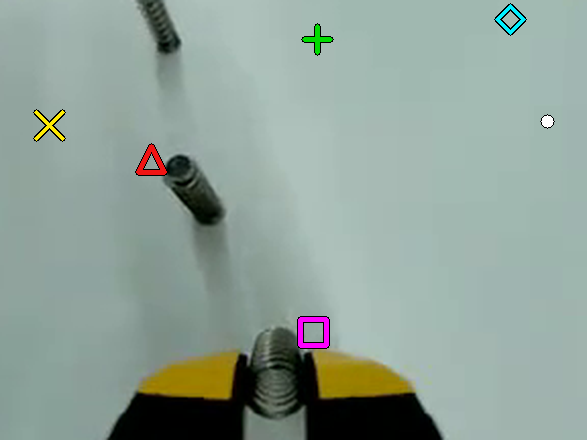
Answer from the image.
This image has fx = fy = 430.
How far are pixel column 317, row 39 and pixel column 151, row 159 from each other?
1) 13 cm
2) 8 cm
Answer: 1) 13 cm
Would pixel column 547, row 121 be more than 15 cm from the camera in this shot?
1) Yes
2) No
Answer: 1) Yes
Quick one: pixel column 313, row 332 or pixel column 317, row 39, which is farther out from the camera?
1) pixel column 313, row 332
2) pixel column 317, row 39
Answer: 2) pixel column 317, row 39
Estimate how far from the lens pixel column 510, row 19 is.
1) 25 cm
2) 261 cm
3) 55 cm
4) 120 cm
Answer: 1) 25 cm
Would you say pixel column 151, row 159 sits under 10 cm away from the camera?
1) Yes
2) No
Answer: 2) No
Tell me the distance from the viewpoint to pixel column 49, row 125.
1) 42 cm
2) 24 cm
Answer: 2) 24 cm
